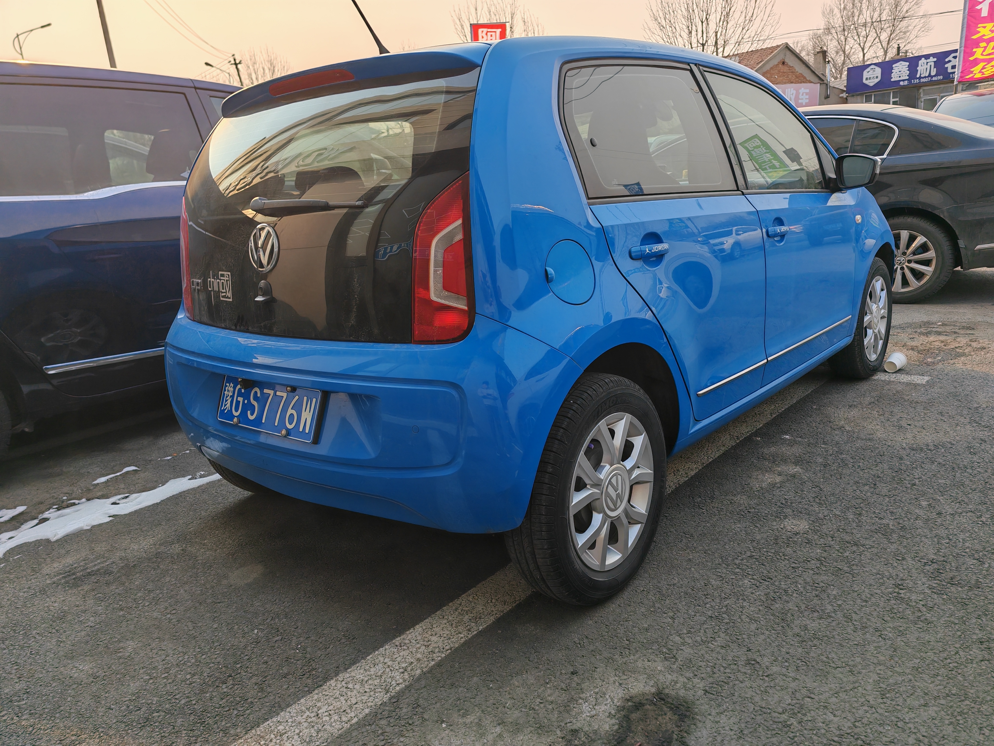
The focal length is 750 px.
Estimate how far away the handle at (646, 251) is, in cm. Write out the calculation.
Endpoints: (628, 253), (669, 249)
Actual size ≈ 10.3 cm
Size in the image = sqrt((669 - 628)^2 + (253 - 249)^2) = 41 px
Depth = focal length * actual size / size in the image = 750 * 10.3 / 41 = 188.4 cm
